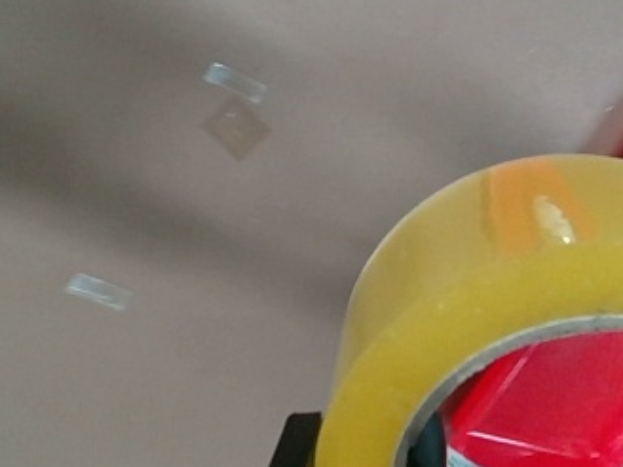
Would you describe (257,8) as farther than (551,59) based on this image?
No

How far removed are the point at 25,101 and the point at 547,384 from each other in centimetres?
44.6

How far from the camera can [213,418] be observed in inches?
19.15

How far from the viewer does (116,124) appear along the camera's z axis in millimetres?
365

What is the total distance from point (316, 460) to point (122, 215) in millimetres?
272

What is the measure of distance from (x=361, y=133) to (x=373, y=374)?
30.0 centimetres

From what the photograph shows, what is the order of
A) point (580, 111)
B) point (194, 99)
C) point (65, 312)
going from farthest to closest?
point (580, 111) > point (65, 312) > point (194, 99)

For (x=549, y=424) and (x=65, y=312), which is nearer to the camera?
(x=65, y=312)

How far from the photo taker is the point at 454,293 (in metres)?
0.12

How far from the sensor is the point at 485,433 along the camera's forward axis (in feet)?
1.94

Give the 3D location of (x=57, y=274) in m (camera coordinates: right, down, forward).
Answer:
(-0.127, 0.020, 0.395)

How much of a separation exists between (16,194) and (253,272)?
0.14 metres

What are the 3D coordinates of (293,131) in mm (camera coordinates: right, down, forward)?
(-9, -56, 403)

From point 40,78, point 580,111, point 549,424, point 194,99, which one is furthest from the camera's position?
point 549,424

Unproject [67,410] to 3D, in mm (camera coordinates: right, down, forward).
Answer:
(-134, 98, 440)

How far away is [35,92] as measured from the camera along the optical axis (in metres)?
0.34

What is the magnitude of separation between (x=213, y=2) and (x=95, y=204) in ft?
0.38

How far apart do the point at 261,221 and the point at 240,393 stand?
125mm

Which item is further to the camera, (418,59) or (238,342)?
(238,342)

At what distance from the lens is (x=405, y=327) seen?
128 millimetres

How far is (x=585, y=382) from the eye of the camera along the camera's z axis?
61.3 centimetres

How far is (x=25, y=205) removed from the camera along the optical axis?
0.37 meters

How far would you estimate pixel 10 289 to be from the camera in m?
0.39
